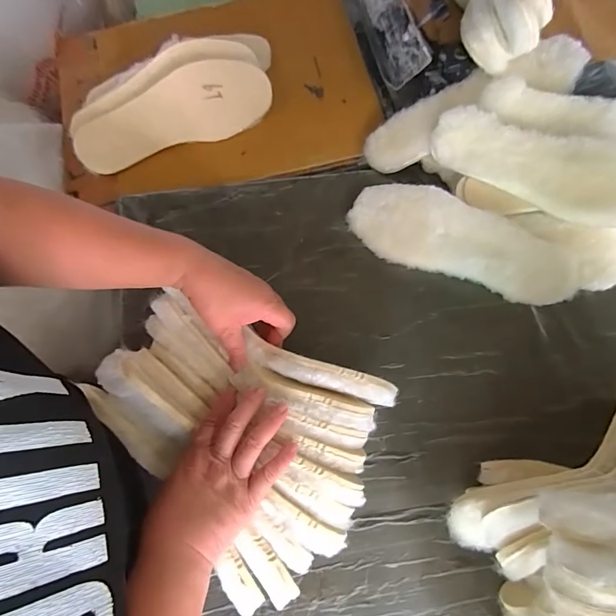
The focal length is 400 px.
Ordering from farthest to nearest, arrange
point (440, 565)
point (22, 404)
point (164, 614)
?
point (440, 565)
point (164, 614)
point (22, 404)

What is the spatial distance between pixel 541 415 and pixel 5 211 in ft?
1.915

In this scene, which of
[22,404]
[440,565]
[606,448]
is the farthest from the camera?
[440,565]

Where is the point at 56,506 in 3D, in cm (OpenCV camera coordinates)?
(-13.5, 10.7, 21.6)

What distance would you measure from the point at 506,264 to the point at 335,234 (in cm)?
22.1

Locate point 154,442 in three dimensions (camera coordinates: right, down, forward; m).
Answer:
(-0.152, 0.136, 0.399)

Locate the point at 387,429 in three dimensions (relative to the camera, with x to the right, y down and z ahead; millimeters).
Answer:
(98, 149, 475)

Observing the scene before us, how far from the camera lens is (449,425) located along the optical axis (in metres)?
0.474

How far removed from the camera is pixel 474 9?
0.484 m

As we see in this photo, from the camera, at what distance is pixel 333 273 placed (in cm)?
53.2

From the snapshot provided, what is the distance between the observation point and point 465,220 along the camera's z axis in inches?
19.41

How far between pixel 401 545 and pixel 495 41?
1.964 feet

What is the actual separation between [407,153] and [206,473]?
1.491 feet

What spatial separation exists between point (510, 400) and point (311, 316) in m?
0.272

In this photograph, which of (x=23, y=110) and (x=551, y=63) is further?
(x=23, y=110)

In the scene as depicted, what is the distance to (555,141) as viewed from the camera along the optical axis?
1.538 ft

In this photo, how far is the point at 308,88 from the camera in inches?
24.66

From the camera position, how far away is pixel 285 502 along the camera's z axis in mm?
365

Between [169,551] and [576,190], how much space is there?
0.542m

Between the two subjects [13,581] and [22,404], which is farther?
[22,404]

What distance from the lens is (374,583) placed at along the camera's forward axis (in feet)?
1.397

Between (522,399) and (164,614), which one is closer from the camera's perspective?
(164,614)

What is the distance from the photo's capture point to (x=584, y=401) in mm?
475
